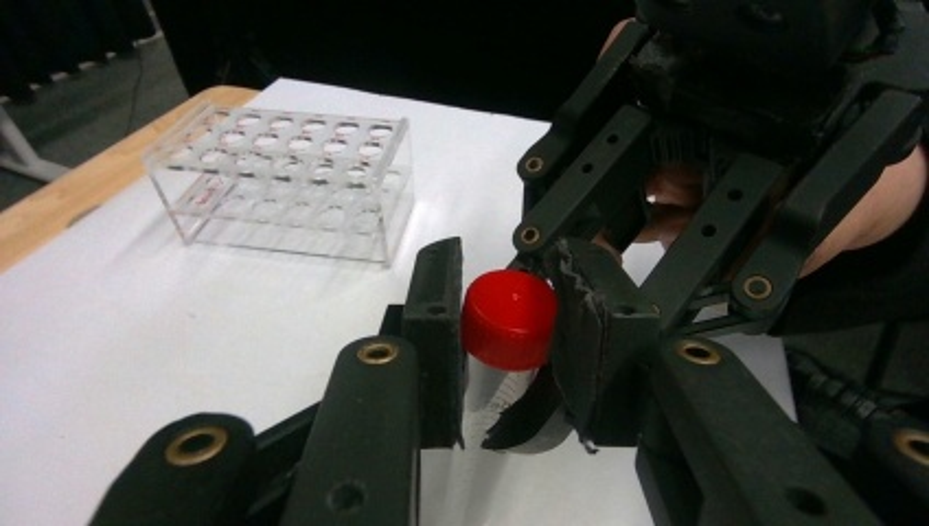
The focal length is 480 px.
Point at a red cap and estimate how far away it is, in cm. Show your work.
Pixel: (511, 303)
Edges: (509, 270), (509, 369)
Size in the image = 369 - 270 = 99 px
Real size ~ 2.0 cm
Depth = focal length * real size / size in the image = 480 * 2.0 / 99 = 9.7 cm
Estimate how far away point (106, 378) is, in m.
0.27
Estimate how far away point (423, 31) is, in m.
0.95
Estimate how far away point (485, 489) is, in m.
0.23
